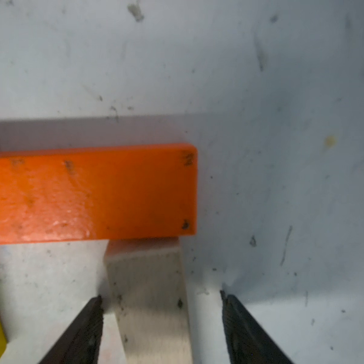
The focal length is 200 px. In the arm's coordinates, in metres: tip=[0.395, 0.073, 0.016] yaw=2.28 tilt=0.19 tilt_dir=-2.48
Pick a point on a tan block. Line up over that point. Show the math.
Tan block: at (147, 284)
Going straight down, the gripper lands at: (157, 305)
Gap right in the picture ≈ -0.004 m
Gap up in the picture ≈ 0.021 m
Picture right, in the arm's axes = (cos(yaw), sin(yaw)) = (cos(2.28), sin(2.28)) = (-0.651, 0.759)
Picture up, in the arm's axes = (-sin(yaw), cos(yaw)) = (-0.759, -0.651)
Move = gap right × picture right + gap up × picture up = -0.004 × (-0.651, 0.759) + 0.021 × (-0.759, -0.651) = (-0.013, -0.017) m
Goal = tip + move = (0.395, 0.073) + (-0.013, -0.017) = (0.382, 0.056) m
Distance to move = √((-0.013)² + (-0.017)²) = 0.021 m
Lined up to begin with (within 0.02 m)? 0.021 ≥ 0.02, so no
